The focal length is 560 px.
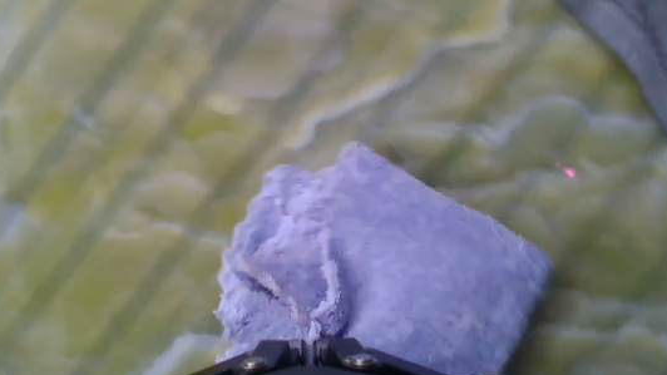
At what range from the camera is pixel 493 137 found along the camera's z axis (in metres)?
0.285

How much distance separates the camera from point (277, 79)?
0.284 m

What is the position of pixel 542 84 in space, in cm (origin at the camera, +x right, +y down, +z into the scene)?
(10.3, -5.1, 28.4)

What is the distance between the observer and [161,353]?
0.291 meters

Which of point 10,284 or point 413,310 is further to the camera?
point 10,284

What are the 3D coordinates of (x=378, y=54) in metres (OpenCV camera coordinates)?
(0.022, -0.066, 0.283)

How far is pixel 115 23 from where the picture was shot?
0.283m

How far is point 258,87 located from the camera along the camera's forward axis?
28.4 centimetres

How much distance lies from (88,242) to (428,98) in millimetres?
188

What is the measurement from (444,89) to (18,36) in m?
0.216

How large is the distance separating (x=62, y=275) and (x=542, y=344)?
0.811ft

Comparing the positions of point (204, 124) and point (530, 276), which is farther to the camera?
point (204, 124)

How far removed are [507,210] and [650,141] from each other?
7.7cm

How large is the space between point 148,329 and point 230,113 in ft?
0.389

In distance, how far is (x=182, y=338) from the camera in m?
0.290

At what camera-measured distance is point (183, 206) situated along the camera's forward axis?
0.943 ft

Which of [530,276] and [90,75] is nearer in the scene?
[530,276]

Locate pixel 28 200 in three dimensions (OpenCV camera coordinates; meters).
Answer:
(-0.156, 0.006, 0.287)

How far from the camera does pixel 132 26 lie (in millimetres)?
283

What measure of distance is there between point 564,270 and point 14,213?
281 millimetres

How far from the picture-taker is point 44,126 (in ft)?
0.936
